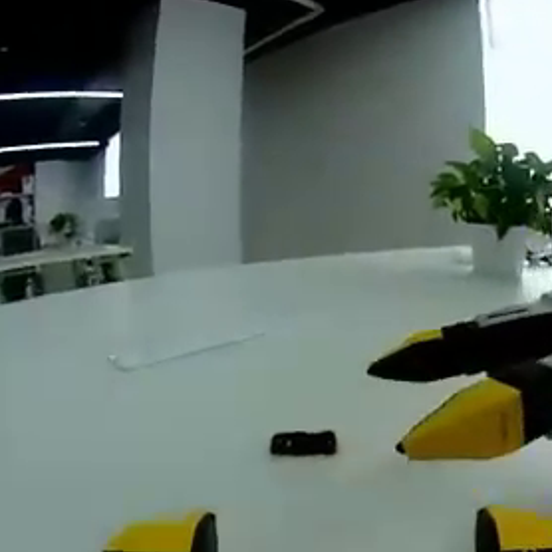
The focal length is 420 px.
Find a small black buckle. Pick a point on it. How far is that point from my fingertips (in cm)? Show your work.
Where the fingertips would meet: at (323, 484), depth ≈ 12.4 cm
Small black buckle: at (302, 443), depth ≈ 26.3 cm
Ahead = object depth - fingertip depth = 26.3 - 12.4 = 13.9 cm
Right of the fingertips ≈ -1.6 cm
Down from the fingertips ≈ 2.7 cm
Total distance = √(ahead² + right² + down²) = √(13.9² + (-1.6)² + 2.7²) = 14.2 cm
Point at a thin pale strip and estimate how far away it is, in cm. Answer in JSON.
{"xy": [185, 348], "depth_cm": 44.7}
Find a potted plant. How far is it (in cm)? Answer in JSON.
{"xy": [499, 193], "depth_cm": 92.8}
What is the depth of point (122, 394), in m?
0.33
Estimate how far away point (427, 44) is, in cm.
238.5
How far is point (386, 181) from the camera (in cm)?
287.2
